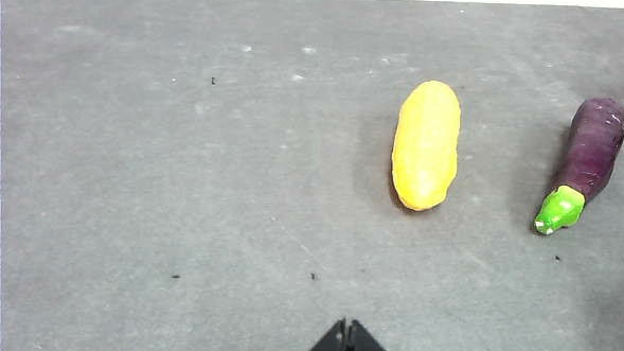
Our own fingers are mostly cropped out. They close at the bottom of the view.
Question: lateral offset of the yellow corn cob at pixel (429,119) from the end effector's fingertips. Round it. Write numbers in words.
Answer: Right: six centimetres.

Question: how far left or right do the fingers have to go to be in line with the dark purple eggplant at pixel (599,122)
Round it. Write numbers in words.
Answer: Right: eighteen centimetres.

Question: Would moving the gripper 52 centimetres in its pointing direction leave it still before the yellow corn cob at pixel (429,119)?
Answer: Nope.

Question: To aim straight at the yellow corn cob at pixel (429,119), how far up or down in the end effector's frame should the gripper travel? Round it. Write numbers in words.
Answer: Up: three centimetres.

Question: Compute the distance along the gripper's forward axis from the finger tips to the dark purple eggplant at pixel (599,122). Round it. Write numbers in words.
Answer: Twenty-four centimetres.

